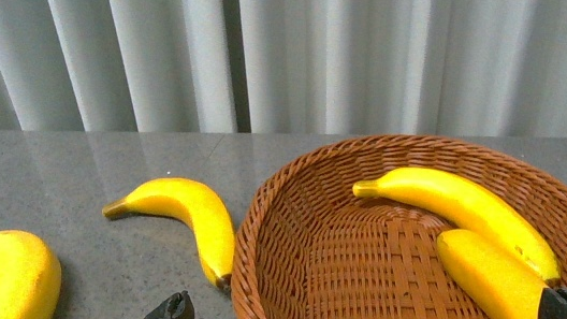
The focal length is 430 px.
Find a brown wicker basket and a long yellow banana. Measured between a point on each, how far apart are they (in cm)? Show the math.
Brown wicker basket: at (352, 315), depth ≈ 30.0 cm
Long yellow banana: at (450, 194), depth ≈ 38.5 cm
Gap across the image ≈ 12.8 cm
Depth gap = 38.5 - 30.0 = 8.5 cm
Distance = √(gap across the image² + depth gap²) = √(12.8² + 8.5²) = 15.4 cm
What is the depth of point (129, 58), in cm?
60.5
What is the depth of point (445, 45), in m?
0.602
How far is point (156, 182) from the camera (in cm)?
43.1
